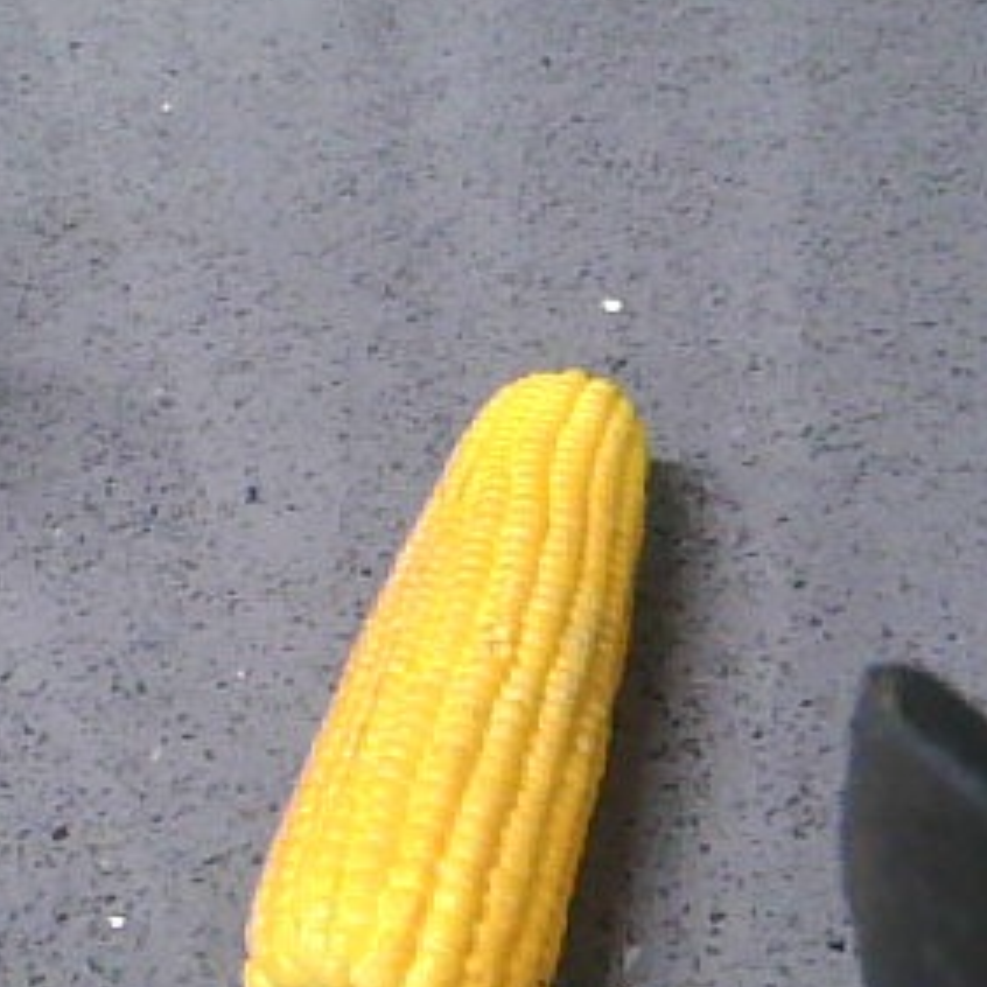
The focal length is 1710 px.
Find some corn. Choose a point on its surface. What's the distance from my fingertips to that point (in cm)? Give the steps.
Where the fingertips would meet: at (346, 792), depth ≈ 11.7 cm
Corn: at (470, 733), depth ≈ 28.9 cm
Forward = object depth - fingertip depth = 28.9 - 11.7 = 17.2 cm
Right of the fingertips ≈ 2.2 cm
Down from the fingertips ≈ 3.7 cm
Total distance = √(forward² + right² + down²) = √(17.2² + 2.2² + 3.7²) = 17.7 cm
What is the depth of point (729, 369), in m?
0.417
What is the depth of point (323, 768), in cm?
29.6
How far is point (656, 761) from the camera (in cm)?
33.4
